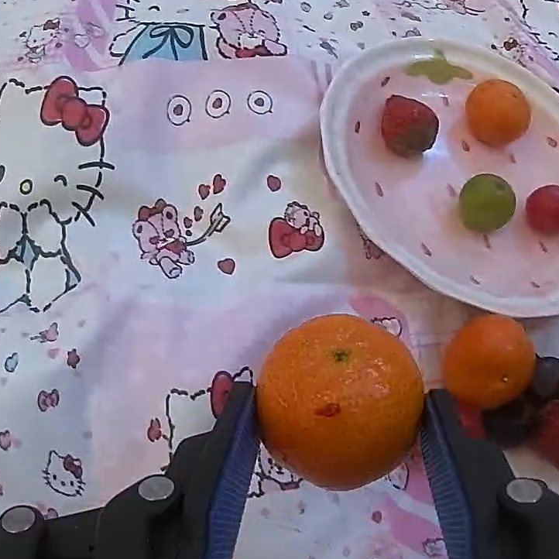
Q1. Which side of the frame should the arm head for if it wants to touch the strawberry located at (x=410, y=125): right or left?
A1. right

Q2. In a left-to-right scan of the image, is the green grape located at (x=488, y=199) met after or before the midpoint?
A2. after

